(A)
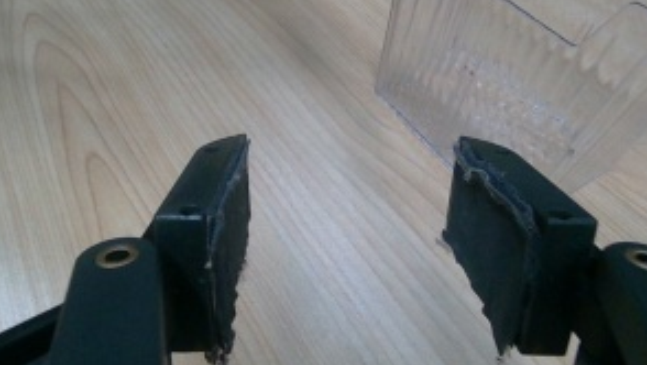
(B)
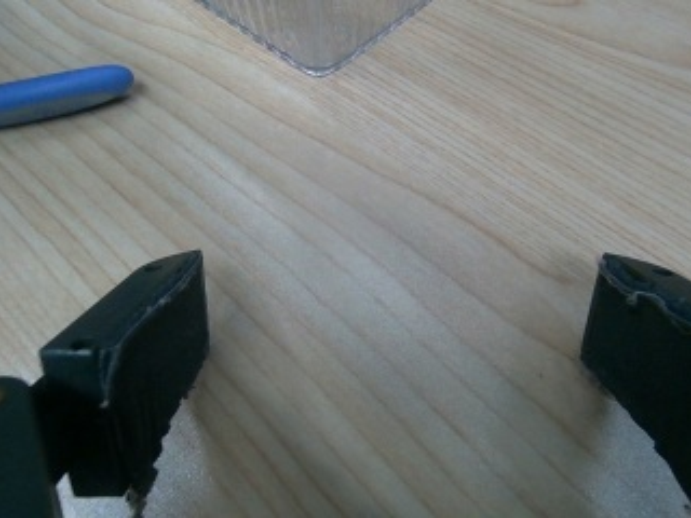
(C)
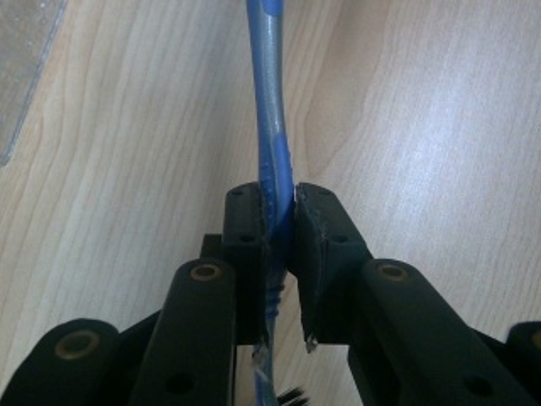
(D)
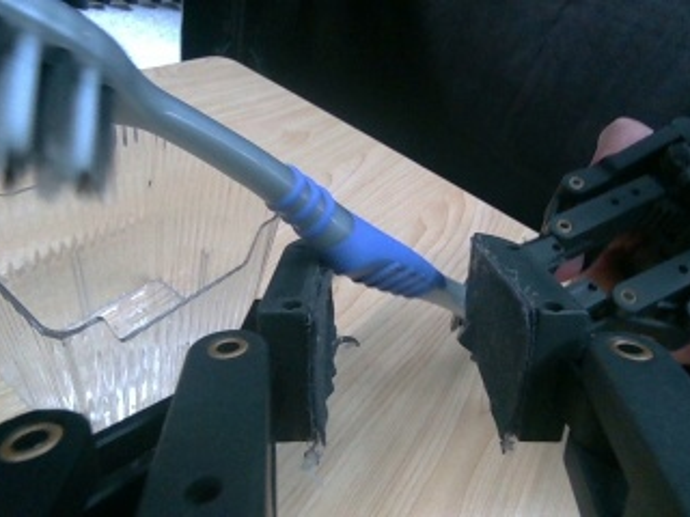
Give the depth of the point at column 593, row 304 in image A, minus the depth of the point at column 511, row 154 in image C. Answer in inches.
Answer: -3.2 in
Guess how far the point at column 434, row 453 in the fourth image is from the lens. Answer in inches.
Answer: 10.5 in
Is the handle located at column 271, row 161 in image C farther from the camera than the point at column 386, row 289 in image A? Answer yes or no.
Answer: no
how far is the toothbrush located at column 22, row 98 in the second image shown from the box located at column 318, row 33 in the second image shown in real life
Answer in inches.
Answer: 3.2 in
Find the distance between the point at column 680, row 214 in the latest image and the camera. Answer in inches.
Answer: 6.4 in
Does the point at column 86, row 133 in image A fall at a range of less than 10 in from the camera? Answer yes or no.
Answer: yes
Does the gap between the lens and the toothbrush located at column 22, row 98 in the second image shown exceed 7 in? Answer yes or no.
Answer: no
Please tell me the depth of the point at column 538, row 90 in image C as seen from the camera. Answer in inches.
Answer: 6.2 in
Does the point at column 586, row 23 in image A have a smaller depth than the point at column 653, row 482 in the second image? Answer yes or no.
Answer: no
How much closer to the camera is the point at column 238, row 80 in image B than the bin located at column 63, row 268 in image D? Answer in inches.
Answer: 4.0 in
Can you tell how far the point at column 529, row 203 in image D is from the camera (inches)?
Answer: 49.1 in
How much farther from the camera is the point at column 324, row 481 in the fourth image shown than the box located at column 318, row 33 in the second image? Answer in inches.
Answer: 4.5 in
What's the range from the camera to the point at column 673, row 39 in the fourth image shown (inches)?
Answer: 36.2 in
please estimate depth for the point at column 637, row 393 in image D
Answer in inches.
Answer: 2.3 in
